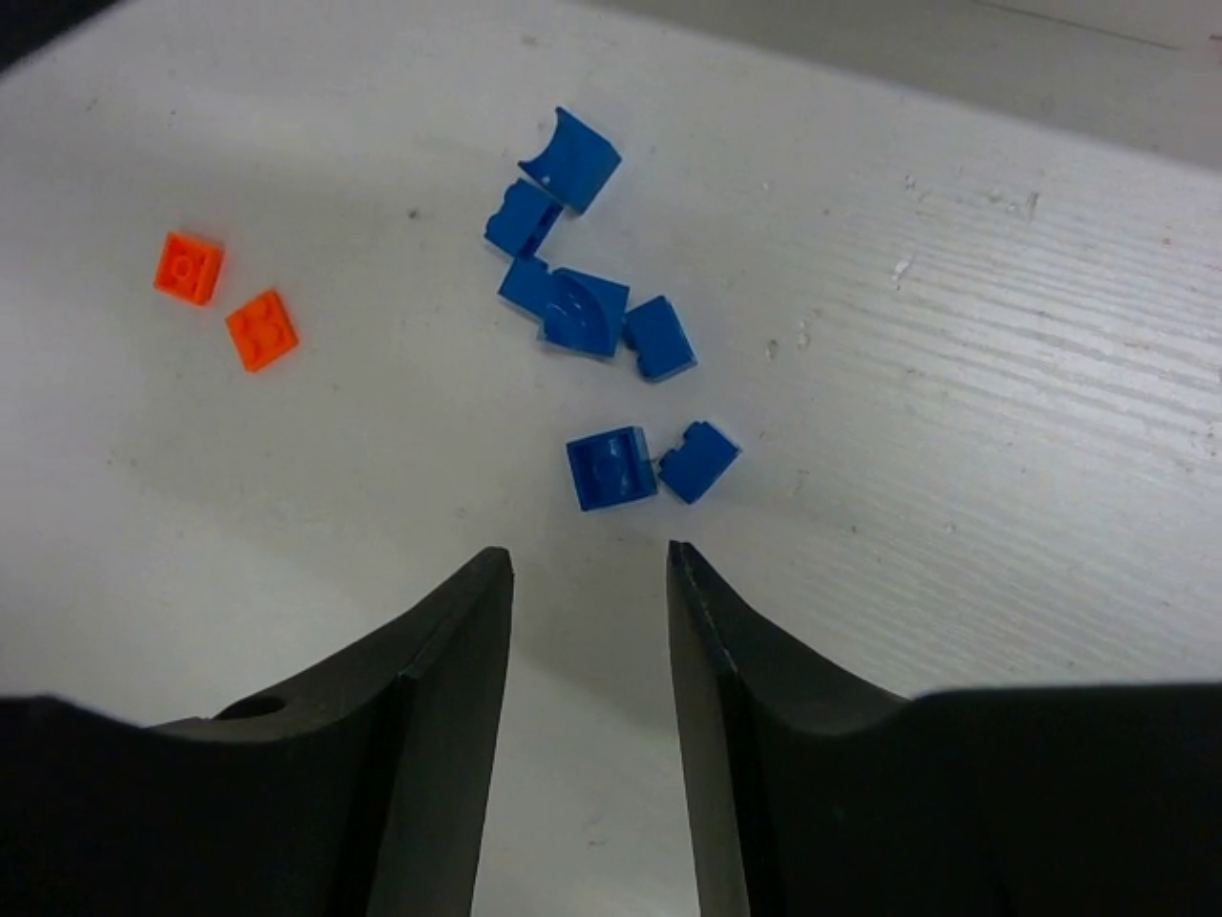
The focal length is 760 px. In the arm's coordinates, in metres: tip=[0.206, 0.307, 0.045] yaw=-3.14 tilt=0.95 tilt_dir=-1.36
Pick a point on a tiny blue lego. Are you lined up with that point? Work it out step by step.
Tiny blue lego: at (608, 463)
Going straight down, the gripper lands at: (620, 553)
Offset right in the image ≈ -0.001 m
Offset up in the image ≈ 0.020 m
Image right, in the arm's axes = (cos(yaw), sin(yaw)) = (cos(-3.14), sin(-3.14)) = (-1.000, -0.002)
Image up, in the arm's axes = (-sin(yaw), cos(yaw)) = (0.002, -1.000)
Move = offset right * image right + offset up * image up = -0.001 * (-1.000, -0.002) + 0.020 * (0.002, -1.000) = (0.001, -0.020) m
Target = tip + move = (0.206, 0.307) + (0.001, -0.020) = (0.207, 0.287) m
Distance to move = sqrt(0.001^2 + (-0.020)^2) = 0.02002 m
Lined up (within 0.02 m)? 0.02002 >= 0.02, so no
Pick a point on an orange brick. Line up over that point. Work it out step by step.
Orange brick: at (260, 325)
Going straight down, the gripper lands at: (620, 553)
Offset right in the image ≈ -0.095 m
Offset up in the image ≈ 0.058 m
Image right, in the arm's axes = (cos(yaw), sin(yaw)) = (cos(-3.14), sin(-3.14)) = (-1.000, -0.002)
Image up, in the arm's axes = (-sin(yaw), cos(yaw)) = (0.002, -1.000)
Move = offset right * image right + offset up * image up = -0.095 * (-1.000, -0.002) + 0.058 * (0.002, -1.000) = (0.095, -0.058) m
Target = tip + move = (0.206, 0.307) + (0.095, -0.058) = (0.301, 0.249) m
Distance to move = sqrt(0.095^2 + (-0.058)^2) = 0.111 m
Lined up before the move (within 0.02 m)? 0.111 >= 0.02, so no
